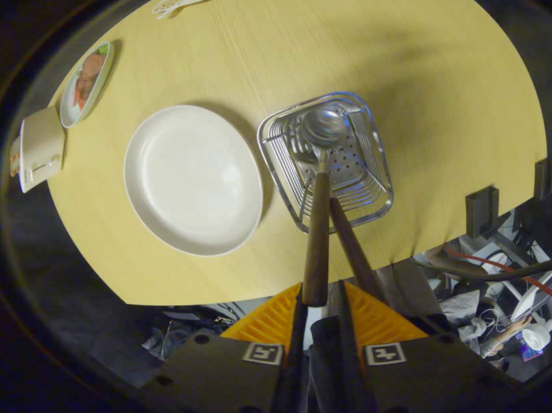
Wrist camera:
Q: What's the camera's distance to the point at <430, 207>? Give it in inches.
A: The camera is 9.1 in from the point at <430, 207>.
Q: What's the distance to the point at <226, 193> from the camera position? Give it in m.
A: Roughly 0.269 m from the viewpoint.
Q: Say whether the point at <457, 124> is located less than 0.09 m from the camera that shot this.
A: No.
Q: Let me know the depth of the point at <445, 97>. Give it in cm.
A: Looks like 17.0 cm.
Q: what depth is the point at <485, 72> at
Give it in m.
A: The point at <485, 72> sits about 0.130 m away.
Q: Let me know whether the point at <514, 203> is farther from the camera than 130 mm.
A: Yes.
